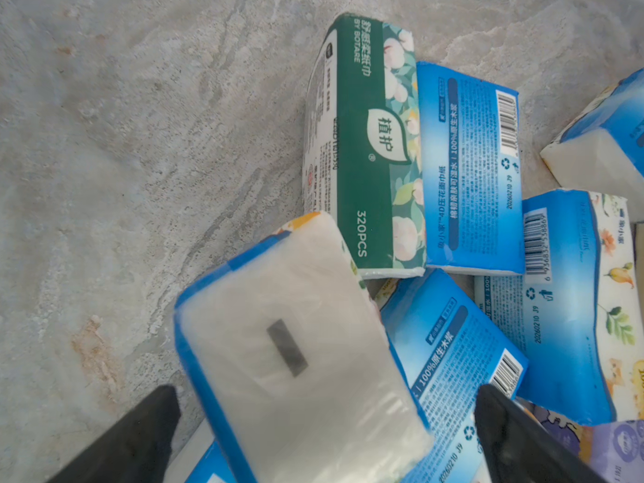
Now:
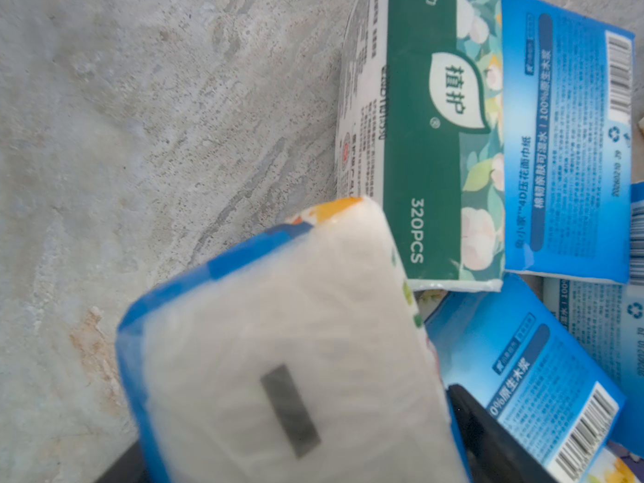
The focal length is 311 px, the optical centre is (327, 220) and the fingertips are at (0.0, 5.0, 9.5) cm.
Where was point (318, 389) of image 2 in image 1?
[303, 332]
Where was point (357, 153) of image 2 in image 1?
[318, 179]
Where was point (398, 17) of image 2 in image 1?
[344, 84]
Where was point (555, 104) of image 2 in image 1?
[461, 142]
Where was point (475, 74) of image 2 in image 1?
[399, 123]
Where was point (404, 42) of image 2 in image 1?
[348, 102]
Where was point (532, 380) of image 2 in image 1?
[456, 348]
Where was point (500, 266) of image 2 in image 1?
[422, 258]
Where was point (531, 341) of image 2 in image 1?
[454, 319]
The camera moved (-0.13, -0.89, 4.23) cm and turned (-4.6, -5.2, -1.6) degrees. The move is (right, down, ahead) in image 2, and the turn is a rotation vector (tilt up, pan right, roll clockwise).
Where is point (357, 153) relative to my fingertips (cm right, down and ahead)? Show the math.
Match in image 1: (318, 179)
Lens distortion: small
Corrected for the turn = (318, 179) rotated by (4.6, 5.2, 1.6) degrees = (348, 153)
Parallax in x = 348 - 357 = -9 px, too small to triangulate
Estimated depth ≈ 13.3 cm
Right of the camera ≈ 1.3 cm
Down from the camera ≈ -2.7 cm
From the fingertips = (right, down, depth) - fingertips = (1.3, -2.7, 13.3) - (0.0, 5.0, 9.5) = (1.3, -7.7, 3.8) cm
If I closed now, would that point be between the fingertips? no
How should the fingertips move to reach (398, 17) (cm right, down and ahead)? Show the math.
Match in image 1: (344, 84)
Lens distortion: small
Corrected for the turn = (344, 84) rotated by (4.6, 5.2, 1.6) degrees = (378, 53)
Parallax in y = 53 - 17 = 36 px
Pixels from centre = 53 - 220 = -167 px
Depth = (focal length · move down - pixels from centre · move ahead) / parallax = (311 · (-0.89) - (-167) · 4.23) / 36 = (-276.79 - (-706.41)) / 36 = 429.62 / 36 = 11.9 cm
Right of the camera ≈ 2.7 cm
Down from the camera ≈ -7.3 cm
From the fingertips = (right, down, depth) - fingertips = (2.7, -7.3, 11.9) - (0.0, 5.0, 9.5) = (2.7, -12.3, 2.4) cm
If I closed now, would that point be between the fingertips? no
